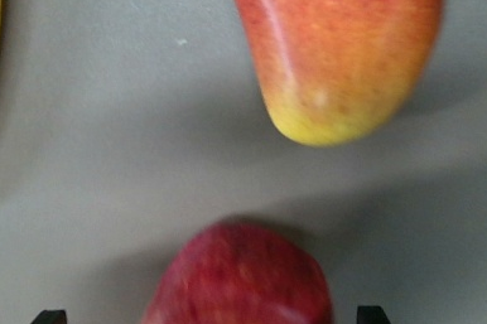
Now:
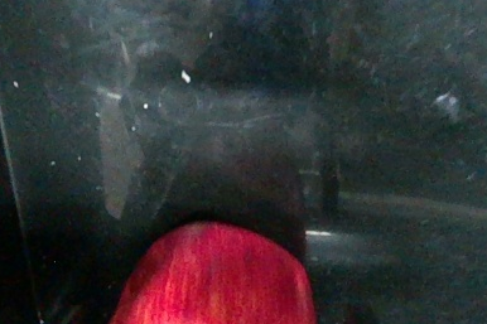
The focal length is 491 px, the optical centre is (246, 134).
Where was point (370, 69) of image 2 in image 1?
out of view
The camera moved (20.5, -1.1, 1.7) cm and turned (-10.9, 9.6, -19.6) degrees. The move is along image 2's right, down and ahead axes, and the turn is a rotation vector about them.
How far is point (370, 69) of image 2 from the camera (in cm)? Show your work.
In image 1: out of view, so can't triangulate
Depth: about 15.5 cm
